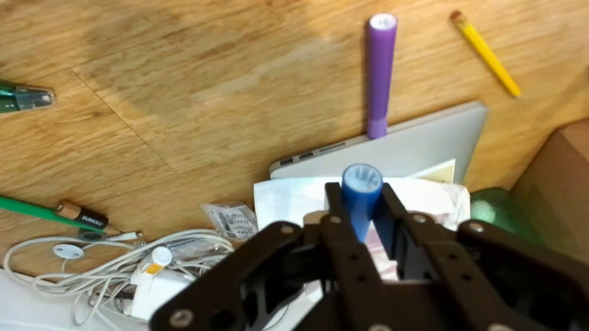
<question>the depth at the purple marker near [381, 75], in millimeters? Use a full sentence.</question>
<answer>The camera sees the purple marker near [381, 75] at a depth of 247 mm.</answer>
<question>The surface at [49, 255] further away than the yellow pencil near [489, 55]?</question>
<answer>Yes.</answer>
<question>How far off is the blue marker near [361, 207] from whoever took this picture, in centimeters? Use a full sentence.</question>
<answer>The z-distance from the camera to the blue marker near [361, 207] is 15.4 cm.</answer>
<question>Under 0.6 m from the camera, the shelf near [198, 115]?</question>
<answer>Yes.</answer>
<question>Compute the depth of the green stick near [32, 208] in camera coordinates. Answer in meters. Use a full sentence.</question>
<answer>The green stick near [32, 208] appears at a camera distance of 0.311 m.</answer>
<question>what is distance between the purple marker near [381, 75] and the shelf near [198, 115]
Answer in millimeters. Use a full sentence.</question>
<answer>The purple marker near [381, 75] and the shelf near [198, 115] sit about 143 mm from each other.</answer>
